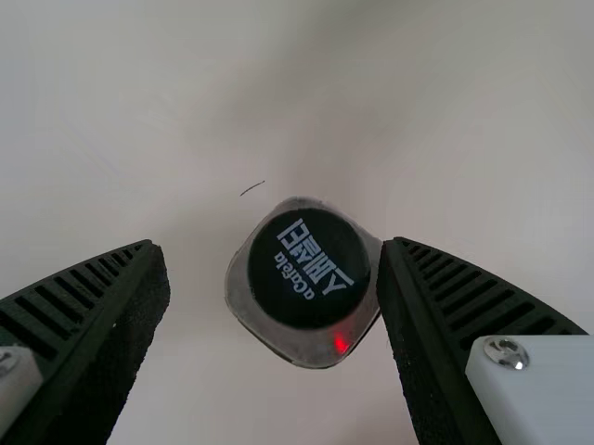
(1) camera to pixel column 291, row 93 distance pls
Give it in inches. Round it. Answer in JSON.
Solution: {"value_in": 12}
(2) How far into the scene is pixel column 154, row 210, counting from the camera? Give it in inches. Round it. Answer in JSON.
Solution: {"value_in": 11}
(3) Estimate how far from the lens pixel column 574, row 256 is. Give it in inches. Round it. Answer in JSON.
Solution: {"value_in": 11}
(4) How far is pixel column 291, row 93 from pixel column 154, row 210? Give it in inches. Round it. Answer in JSON.
Solution: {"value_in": 6}
(5) Report the point-to-point distance between pixel column 496, row 120 and pixel column 574, row 256. Give it in inches. Round it. Answer in JSON.
Solution: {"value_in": 5}
(6) distance camera pixel column 8, row 162
Give it in inches. Round it. Answer in JSON.
Solution: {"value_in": 12}
(7) How far away does pixel column 69, row 199 sit from the point where this was shot? Give it in inches. Round it. Answer in JSON.
Solution: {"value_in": 11}
